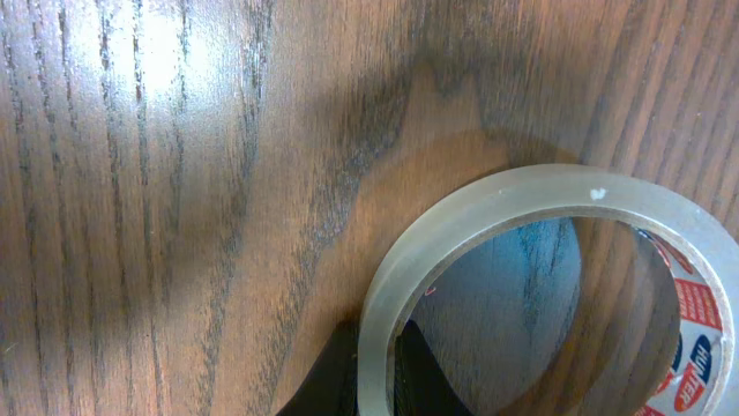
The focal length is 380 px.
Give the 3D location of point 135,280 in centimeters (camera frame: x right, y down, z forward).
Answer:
(-5.4, 1.6, 8.5)

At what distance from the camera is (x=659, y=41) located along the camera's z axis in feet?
0.298

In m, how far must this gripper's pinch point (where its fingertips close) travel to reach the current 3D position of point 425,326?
0.016

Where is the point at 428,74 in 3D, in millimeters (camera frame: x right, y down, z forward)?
(13, -30, 84)

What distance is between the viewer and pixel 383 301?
85 mm

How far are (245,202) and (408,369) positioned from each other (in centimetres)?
5.0

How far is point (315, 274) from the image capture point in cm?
9.2

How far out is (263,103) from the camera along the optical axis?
80 millimetres

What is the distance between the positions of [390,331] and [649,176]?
0.081 meters

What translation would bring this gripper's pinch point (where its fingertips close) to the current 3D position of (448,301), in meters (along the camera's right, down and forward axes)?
(0.021, -0.009, 0.005)

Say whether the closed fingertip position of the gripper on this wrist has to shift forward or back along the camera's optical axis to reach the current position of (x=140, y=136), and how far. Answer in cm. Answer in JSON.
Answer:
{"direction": "back", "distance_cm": 1.8}

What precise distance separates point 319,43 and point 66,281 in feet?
0.252

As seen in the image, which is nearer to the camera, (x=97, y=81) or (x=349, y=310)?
(x=97, y=81)

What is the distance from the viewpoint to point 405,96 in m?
0.085

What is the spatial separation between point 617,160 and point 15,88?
0.446 ft

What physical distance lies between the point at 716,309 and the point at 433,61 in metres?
0.097

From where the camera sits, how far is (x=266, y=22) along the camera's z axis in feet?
0.249

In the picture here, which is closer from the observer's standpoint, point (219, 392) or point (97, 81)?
point (97, 81)

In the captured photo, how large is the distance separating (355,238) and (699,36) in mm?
99

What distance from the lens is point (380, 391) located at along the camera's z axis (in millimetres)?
86

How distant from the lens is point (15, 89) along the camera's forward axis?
2.83 inches

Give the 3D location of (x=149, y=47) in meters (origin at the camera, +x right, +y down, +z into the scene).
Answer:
(-0.044, -0.032, 0.074)

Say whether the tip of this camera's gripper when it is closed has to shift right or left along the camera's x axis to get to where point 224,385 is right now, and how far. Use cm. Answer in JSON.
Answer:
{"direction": "left", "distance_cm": 3.7}

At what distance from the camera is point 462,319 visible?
0.103 metres
